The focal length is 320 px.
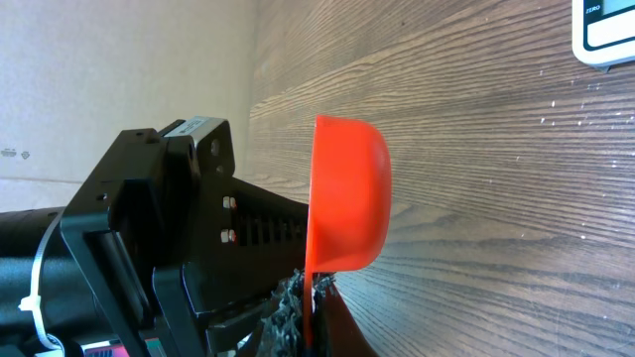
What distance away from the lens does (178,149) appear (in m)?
0.126

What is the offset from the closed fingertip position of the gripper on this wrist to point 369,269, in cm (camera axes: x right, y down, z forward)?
(5.9, 6.3, 24.9)

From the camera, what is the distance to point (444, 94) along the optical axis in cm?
27.1

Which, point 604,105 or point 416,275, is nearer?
point 604,105

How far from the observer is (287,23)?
62.1 centimetres

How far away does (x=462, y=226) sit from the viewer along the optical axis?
24.7 cm

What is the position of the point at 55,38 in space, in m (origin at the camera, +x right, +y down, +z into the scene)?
(-0.473, -0.253, 0.582)

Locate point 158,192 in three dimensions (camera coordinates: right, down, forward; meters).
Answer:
(-0.053, 0.005, 0.108)

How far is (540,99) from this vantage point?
0.203 meters

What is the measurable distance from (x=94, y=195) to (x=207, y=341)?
6.8cm

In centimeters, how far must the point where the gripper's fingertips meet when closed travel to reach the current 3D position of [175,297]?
4.6

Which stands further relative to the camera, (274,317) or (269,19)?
(269,19)

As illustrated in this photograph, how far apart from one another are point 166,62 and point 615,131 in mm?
739

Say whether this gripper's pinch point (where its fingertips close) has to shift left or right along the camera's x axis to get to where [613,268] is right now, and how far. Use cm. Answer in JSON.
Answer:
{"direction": "right", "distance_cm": 15.5}

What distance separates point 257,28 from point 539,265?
0.788 meters

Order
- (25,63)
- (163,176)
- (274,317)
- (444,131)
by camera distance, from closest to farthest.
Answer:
(274,317)
(163,176)
(444,131)
(25,63)

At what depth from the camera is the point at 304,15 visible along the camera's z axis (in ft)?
1.802

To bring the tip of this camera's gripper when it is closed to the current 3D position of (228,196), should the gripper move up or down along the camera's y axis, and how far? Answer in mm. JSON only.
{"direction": "up", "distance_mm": 26}

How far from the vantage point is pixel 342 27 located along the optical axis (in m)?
0.429

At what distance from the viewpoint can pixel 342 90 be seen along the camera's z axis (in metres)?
0.417

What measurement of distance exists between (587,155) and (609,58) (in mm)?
51

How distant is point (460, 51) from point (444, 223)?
140 mm

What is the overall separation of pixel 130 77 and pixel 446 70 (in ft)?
2.061

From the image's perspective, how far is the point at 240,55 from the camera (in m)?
0.781

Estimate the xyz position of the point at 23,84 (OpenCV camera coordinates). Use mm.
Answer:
(-510, -162, 560)

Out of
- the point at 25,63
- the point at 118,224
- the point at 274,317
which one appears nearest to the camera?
the point at 274,317
